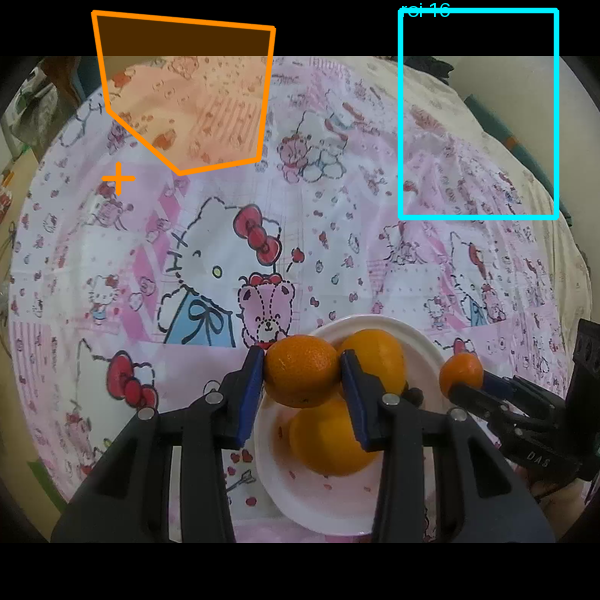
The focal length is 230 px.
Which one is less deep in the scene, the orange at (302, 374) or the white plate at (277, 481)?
orange
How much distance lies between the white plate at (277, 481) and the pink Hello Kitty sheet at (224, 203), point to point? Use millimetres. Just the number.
231
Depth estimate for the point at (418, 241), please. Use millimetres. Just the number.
261
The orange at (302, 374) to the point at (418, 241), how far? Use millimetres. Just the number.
241
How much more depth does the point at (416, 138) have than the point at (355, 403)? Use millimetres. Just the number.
225
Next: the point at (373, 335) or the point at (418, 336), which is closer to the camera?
point at (373, 335)
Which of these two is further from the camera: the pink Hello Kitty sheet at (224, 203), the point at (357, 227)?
point at (357, 227)
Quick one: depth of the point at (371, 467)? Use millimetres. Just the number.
164
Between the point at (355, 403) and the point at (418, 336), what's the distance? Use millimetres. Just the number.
150
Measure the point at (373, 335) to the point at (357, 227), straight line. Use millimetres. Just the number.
118
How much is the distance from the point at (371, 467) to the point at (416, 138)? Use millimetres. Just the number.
481
